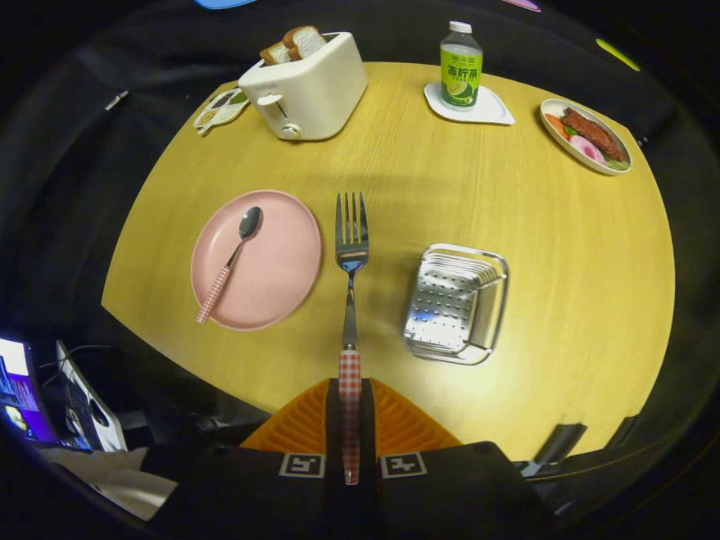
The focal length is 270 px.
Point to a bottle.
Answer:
[461, 63]

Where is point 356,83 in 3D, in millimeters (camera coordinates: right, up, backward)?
(-3, 363, -347)

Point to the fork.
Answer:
(351,252)

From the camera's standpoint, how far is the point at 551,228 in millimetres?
276

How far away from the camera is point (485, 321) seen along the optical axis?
238mm

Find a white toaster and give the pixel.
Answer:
(305,88)

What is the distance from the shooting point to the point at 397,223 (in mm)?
320

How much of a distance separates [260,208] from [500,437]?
1.557ft

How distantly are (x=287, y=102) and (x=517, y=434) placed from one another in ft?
1.857

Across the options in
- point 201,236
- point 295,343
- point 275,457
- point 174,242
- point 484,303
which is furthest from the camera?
point 174,242

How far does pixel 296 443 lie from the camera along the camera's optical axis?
0.073 metres

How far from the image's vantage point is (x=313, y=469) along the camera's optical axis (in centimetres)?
5.4

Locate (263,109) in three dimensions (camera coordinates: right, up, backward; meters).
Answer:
(-0.135, 0.265, -0.300)

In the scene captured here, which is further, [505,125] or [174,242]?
[174,242]

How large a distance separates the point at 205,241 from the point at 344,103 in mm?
321

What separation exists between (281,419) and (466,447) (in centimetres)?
7.1

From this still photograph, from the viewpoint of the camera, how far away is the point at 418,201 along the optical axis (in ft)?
1.057

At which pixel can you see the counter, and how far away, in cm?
[559,220], 27.6 cm

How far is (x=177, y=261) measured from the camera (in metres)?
0.382

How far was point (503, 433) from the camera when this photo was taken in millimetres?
230

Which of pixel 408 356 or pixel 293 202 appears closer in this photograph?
pixel 408 356

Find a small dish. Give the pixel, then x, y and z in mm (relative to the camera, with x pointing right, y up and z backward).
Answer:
(221, 109), at (-324, 444, -464)

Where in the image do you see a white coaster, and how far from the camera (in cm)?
[494,109], 32.9 cm
